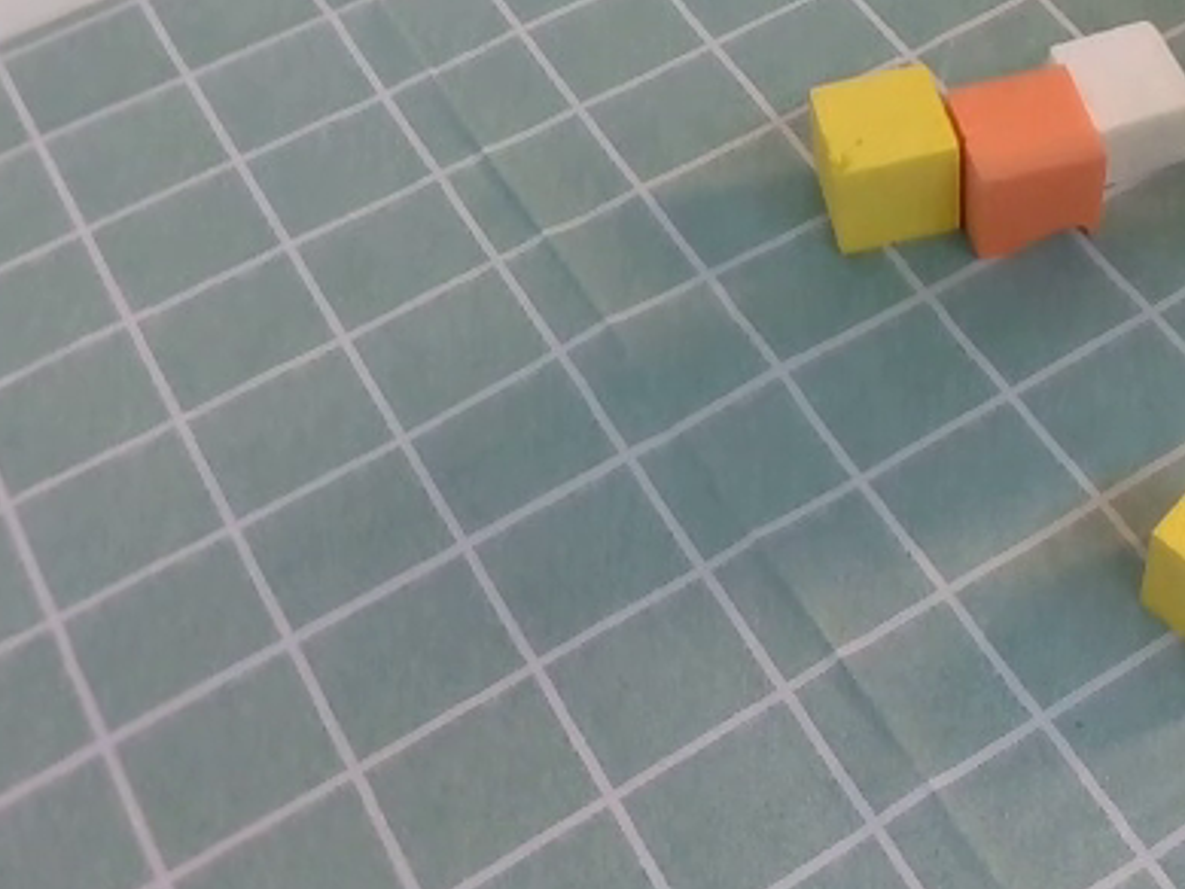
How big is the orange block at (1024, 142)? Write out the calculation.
Actual size ≈ 4.5 cm
Edges: (1010, 78), (1046, 235)
Size in the image = √((1046 − 1010)² + (235 − 78)²) = 161 px
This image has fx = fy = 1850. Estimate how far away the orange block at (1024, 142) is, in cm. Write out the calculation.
Distance from the camera = focal length × actual size ÷ size in the image = 1850 × 4.5 ÷ 161 = 51.7 cm
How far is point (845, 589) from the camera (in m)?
0.464
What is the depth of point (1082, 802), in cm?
42.9
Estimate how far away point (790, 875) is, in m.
0.422
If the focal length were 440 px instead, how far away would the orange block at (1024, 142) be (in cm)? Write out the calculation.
Distance from the camera = focal length × actual size ÷ size in the image = 440 × 4.5 ÷ 161 = 12.3 cm
